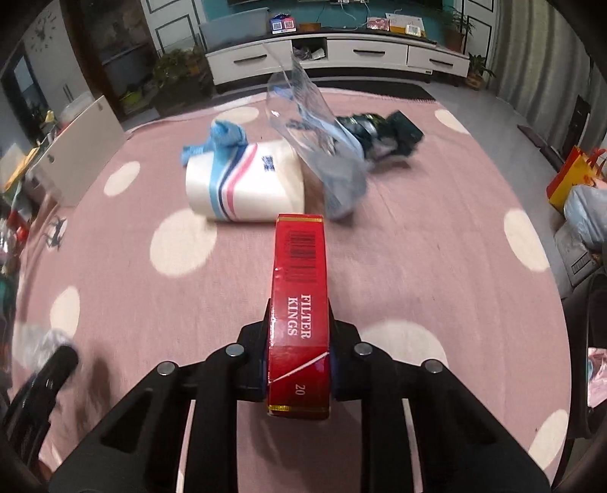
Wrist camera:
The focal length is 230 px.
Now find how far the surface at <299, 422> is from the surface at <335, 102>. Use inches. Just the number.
14.3
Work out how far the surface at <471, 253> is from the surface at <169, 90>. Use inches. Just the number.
73.7
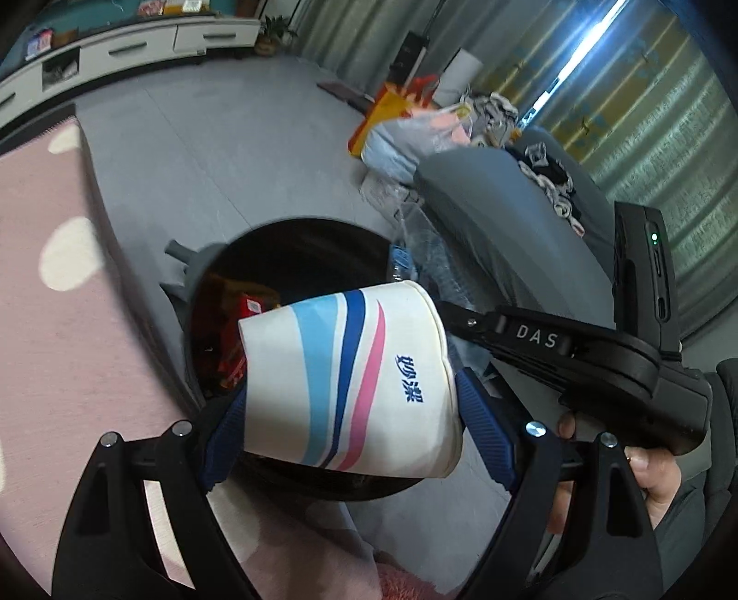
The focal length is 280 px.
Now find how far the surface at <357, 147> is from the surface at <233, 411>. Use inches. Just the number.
47.7
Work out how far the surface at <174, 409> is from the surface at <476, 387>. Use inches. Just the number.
5.9
